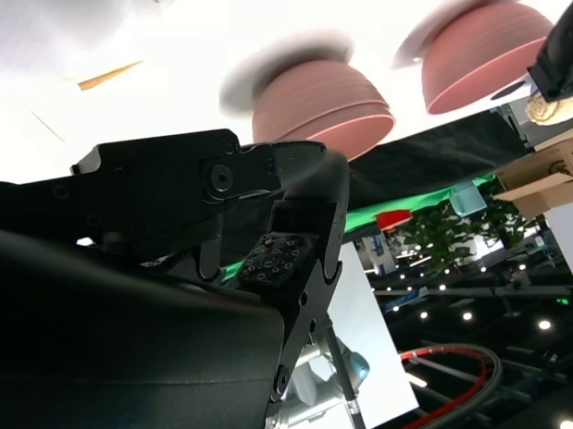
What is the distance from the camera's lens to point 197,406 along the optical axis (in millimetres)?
69

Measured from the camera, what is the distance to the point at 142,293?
65 millimetres

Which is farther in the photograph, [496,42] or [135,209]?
[496,42]

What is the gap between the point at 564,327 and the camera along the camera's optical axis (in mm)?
4167

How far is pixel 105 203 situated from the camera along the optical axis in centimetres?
7.4

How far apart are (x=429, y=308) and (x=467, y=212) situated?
526.3 centimetres

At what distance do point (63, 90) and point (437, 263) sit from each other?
4562 mm

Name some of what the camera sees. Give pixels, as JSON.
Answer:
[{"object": "single bowl", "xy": [487, 67]}]

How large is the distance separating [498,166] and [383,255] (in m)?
6.090

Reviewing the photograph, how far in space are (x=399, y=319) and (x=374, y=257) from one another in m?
1.353

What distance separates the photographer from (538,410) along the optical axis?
10.632 feet

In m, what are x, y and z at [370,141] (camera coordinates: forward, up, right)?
(0.349, 0.070, 0.081)

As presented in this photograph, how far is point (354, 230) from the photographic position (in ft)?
4.241

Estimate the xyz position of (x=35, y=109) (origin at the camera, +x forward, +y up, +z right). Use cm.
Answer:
(22.7, 6.5, -15.6)

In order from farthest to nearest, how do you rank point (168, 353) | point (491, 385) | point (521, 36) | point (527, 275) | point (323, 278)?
point (527, 275) → point (491, 385) → point (521, 36) → point (323, 278) → point (168, 353)

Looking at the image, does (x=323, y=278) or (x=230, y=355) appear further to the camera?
(x=323, y=278)

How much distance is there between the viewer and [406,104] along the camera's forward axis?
1.667 ft

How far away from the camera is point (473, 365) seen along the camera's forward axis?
454.0cm
